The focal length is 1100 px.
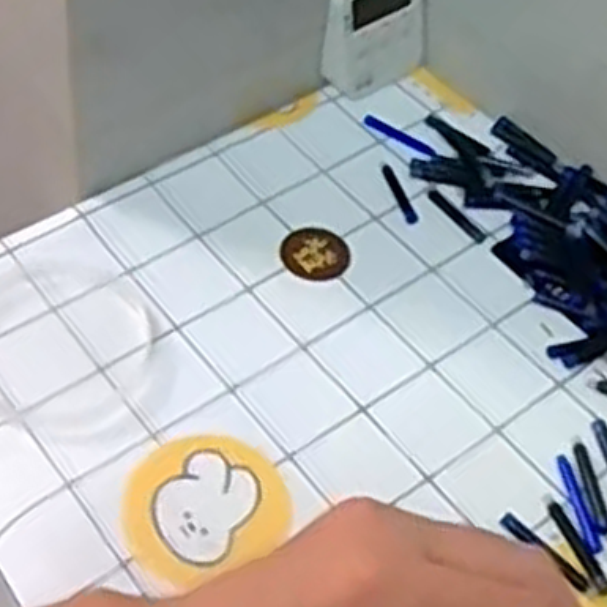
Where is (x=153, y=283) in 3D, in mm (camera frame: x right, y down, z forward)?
(-84, -11, 613)

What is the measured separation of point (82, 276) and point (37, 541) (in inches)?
6.05

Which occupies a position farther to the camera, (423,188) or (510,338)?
(423,188)

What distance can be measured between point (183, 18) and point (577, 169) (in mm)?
271

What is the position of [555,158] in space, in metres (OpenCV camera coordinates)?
(0.158, -0.092, 0.706)

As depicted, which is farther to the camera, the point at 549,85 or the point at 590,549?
the point at 549,85

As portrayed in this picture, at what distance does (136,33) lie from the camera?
711mm

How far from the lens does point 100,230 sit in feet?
2.057

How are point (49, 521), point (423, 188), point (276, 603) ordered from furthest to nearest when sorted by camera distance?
point (423, 188) → point (49, 521) → point (276, 603)

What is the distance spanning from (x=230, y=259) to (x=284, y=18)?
202 mm

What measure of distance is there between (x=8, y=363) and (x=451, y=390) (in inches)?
9.18

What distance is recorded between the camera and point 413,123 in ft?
2.388

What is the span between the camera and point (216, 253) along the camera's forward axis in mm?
636

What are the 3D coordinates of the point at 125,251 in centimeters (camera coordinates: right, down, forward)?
(-10.1, -2.9, 62.2)

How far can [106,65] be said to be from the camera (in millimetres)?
722

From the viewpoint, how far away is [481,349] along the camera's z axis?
24.32 inches

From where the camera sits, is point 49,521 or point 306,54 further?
point 306,54

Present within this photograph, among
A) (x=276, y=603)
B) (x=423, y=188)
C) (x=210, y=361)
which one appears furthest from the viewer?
(x=423, y=188)

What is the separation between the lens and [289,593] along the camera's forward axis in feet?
1.110

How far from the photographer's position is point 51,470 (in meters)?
0.536

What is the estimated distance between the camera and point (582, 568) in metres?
0.541

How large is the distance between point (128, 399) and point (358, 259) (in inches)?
6.54

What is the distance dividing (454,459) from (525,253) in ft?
0.484
